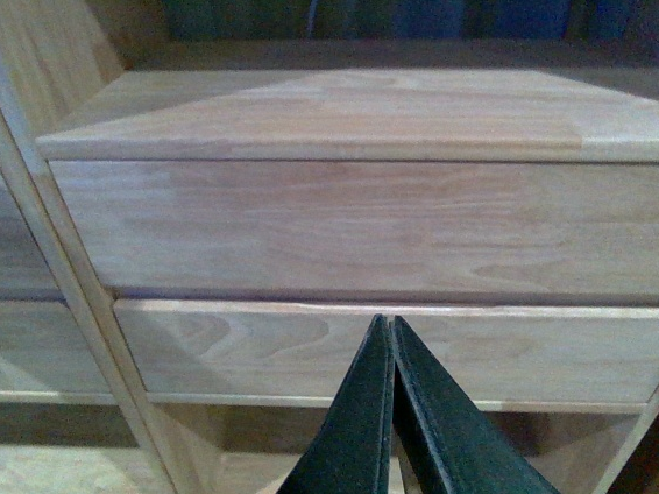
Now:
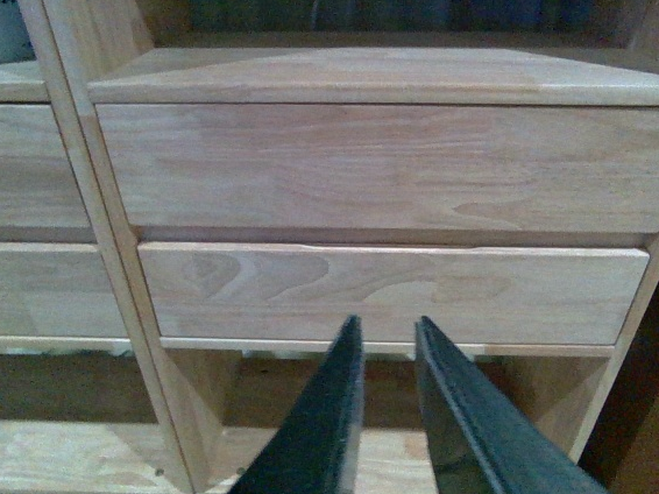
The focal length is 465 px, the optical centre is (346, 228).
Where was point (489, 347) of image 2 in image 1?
[507, 404]
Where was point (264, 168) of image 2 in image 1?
[252, 229]
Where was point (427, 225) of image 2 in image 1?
[442, 287]
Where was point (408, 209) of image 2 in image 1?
[419, 271]
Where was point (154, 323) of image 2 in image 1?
[138, 379]
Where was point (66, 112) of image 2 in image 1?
[15, 170]
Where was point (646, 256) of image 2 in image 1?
out of view
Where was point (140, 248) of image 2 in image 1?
[116, 308]
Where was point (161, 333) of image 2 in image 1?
[146, 389]
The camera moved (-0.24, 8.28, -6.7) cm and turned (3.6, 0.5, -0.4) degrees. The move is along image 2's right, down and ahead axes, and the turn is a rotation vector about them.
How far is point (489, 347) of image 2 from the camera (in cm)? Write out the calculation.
Same point in image 1: (507, 404)
Lens distortion: small
Without the rotation = (507, 404) rotated by (-3.6, -0.5, 0.4) degrees = (505, 439)
Disparity in y = 439 - 347 = 92 px
Pixels from centre = 439 - 228 = 211 px
Depth = (focal length · move down - pixels from centre · move ahead) / disparity = (465 · 8.28 - 211 · (-6.7)) / 92 = (3850.2 - (-1413.7)) / 92 = 5263.9 / 92 = 57.2 cm
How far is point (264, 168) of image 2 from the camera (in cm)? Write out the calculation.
Same point in image 1: (252, 229)
Lens distortion: small
Without the rotation = (252, 229) rotated by (-3.6, -0.5, 0.4) degrees = (247, 258)
Disparity in y = 258 - 168 = 90 px
Pixels from centre = 258 - 228 = 30 px
Depth = (focal length · move down - pixels from centre · move ahead) / disparity = (465 · 8.28 - 30 · (-6.7)) / 90 = (3850.2 - (-201)) / 90 = 4051.2 / 90 = 45.0 cm
